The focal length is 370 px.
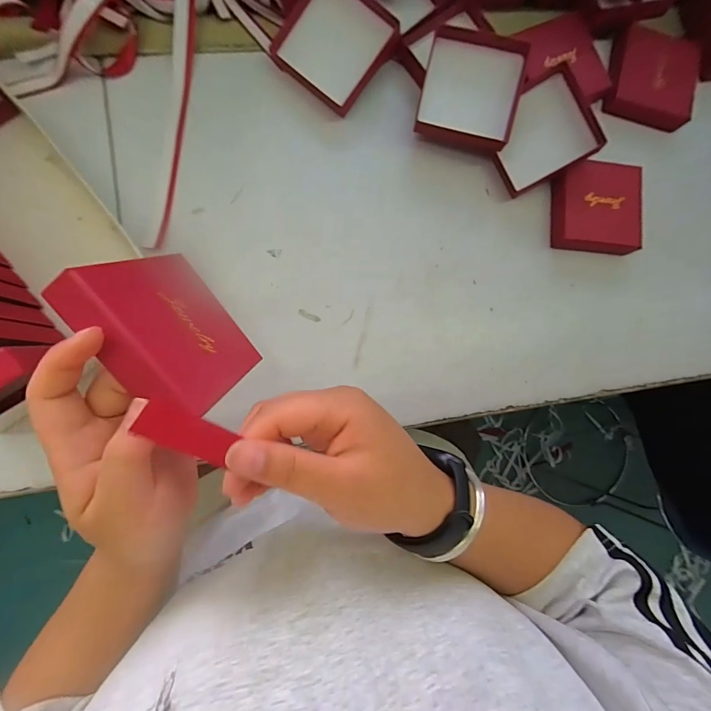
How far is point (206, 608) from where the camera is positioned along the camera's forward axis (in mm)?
214

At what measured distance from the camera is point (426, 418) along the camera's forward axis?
14.52 inches

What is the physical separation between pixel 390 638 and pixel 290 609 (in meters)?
0.058

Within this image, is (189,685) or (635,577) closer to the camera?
(189,685)

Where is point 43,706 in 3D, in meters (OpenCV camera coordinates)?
(-0.187, 0.211, 0.221)

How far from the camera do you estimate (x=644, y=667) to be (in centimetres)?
20.1

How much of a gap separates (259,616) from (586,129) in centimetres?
48.1

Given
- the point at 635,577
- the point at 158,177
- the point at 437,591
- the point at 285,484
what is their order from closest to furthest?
the point at 285,484 < the point at 437,591 < the point at 635,577 < the point at 158,177

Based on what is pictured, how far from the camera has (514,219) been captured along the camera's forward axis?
1.287ft

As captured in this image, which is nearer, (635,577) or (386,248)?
(635,577)

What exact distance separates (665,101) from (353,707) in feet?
1.926

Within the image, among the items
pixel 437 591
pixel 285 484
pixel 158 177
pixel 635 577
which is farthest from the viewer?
pixel 158 177

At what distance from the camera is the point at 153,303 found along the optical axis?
0.197 m

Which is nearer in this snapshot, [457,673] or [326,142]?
[457,673]

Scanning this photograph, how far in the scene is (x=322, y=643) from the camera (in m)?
0.201

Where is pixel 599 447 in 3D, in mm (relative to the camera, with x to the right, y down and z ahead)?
(814, 308, 1230)

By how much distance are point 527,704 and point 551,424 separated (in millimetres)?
1148

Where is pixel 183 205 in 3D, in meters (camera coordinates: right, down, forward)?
(-0.164, -0.143, 0.350)

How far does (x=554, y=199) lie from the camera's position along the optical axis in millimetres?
391

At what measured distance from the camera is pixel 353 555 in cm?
23.4

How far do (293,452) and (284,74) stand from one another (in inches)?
14.99

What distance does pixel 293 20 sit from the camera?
0.355 meters

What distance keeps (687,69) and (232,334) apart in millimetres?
541
